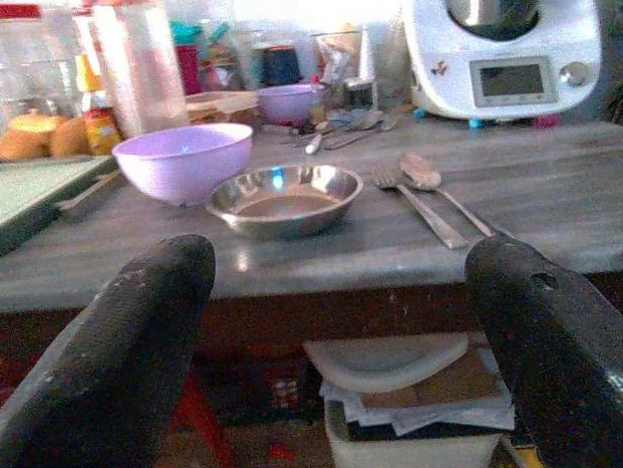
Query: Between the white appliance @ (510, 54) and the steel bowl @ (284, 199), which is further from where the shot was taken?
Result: I think the white appliance.
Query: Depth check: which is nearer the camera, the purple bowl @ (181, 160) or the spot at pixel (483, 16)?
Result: the purple bowl @ (181, 160)
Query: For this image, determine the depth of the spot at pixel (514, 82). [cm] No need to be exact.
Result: About 62 cm from the camera.
